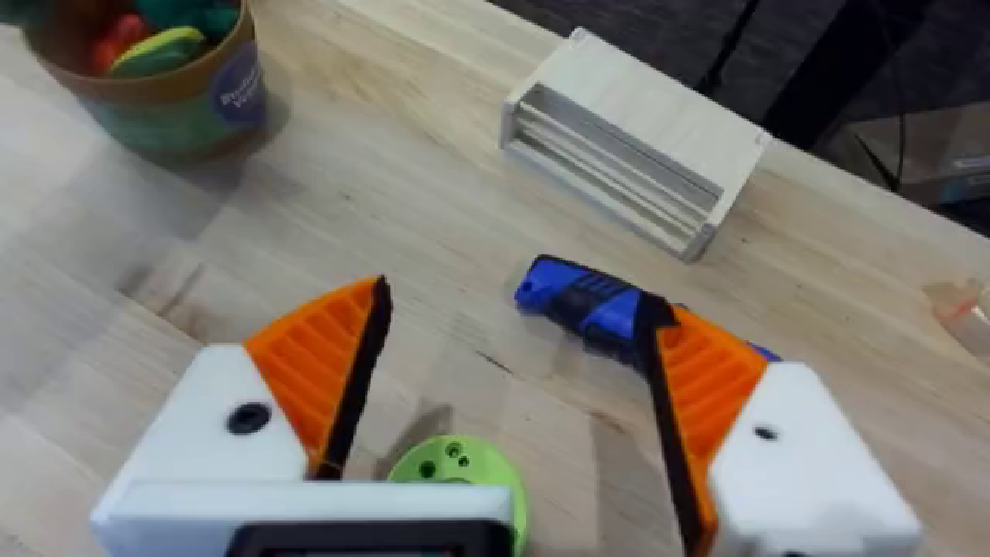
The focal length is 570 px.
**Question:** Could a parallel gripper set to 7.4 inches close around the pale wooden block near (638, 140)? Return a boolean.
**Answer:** True

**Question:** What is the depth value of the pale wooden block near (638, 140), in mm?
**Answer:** 423 millimetres.

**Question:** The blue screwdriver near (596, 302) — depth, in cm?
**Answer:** 37.8 centimetres.

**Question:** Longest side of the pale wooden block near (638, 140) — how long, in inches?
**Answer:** 7.1 inches.

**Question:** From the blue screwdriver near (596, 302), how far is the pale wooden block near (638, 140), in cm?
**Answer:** 13.3 centimetres.

